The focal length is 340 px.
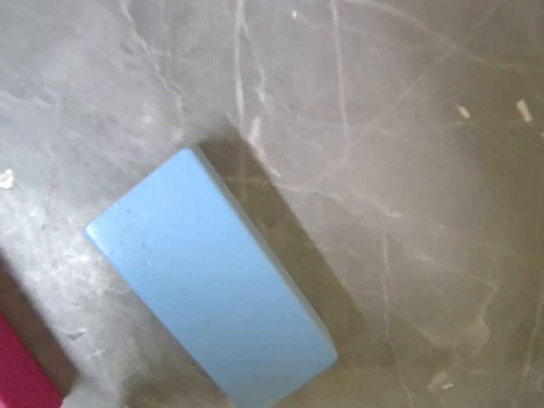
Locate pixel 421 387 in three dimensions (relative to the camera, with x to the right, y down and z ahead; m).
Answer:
(0.049, 0.056, 0.109)

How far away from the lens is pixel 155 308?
7.7 centimetres

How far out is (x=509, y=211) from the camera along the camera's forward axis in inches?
4.04

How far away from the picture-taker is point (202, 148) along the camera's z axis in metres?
0.088

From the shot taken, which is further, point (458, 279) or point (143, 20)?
point (458, 279)

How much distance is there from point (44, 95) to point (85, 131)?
0.011m

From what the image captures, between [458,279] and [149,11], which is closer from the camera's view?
[149,11]

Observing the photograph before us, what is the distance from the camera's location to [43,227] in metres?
0.086

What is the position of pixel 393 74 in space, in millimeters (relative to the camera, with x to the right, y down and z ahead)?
(30, -30, 91)

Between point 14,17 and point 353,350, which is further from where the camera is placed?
point 353,350

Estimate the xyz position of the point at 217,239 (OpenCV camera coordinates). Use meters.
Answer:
(-0.012, 0.008, 0.075)

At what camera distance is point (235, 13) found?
0.275 ft

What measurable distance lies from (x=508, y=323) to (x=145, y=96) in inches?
4.90

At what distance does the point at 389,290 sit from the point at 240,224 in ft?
0.173

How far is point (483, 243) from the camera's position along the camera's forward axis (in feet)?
0.339

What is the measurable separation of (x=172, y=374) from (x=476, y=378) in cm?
9.9

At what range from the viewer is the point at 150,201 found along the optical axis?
0.073 meters

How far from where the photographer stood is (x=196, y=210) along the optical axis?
74mm

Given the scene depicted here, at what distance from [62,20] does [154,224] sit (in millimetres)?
47

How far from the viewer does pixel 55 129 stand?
82 mm

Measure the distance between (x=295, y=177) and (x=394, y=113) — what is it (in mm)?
30
